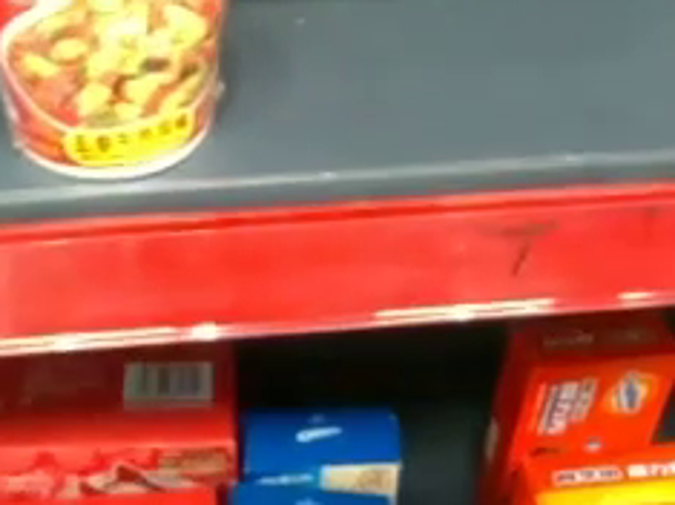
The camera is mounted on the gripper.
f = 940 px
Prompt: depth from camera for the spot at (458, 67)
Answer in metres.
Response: Maybe 0.353 m.

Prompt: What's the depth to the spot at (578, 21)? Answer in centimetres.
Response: It's roughly 38.6 cm from the lens.

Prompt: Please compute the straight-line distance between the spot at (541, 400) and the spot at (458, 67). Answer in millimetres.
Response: That's roughly 288 mm.

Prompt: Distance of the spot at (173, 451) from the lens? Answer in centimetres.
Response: 53.4 cm from the camera.

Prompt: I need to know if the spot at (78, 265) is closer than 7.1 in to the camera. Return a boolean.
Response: False

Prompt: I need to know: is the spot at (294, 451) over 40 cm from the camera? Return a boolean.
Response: True

